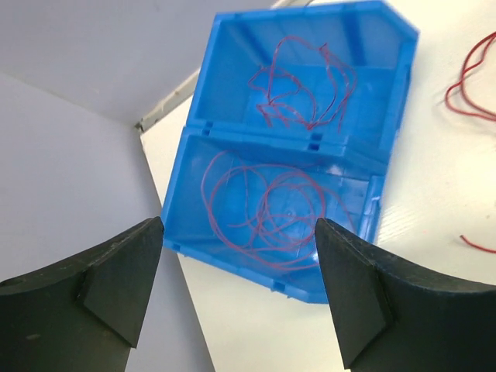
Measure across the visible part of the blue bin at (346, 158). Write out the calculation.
Real size ≈ 23.9 cm
Opposite edges: (190, 112), (387, 163)
Apparent size = √((387 - 190)² + (163 - 112)²) = 203 px
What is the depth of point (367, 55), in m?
0.37
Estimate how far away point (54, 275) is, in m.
0.08
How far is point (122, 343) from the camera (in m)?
0.10
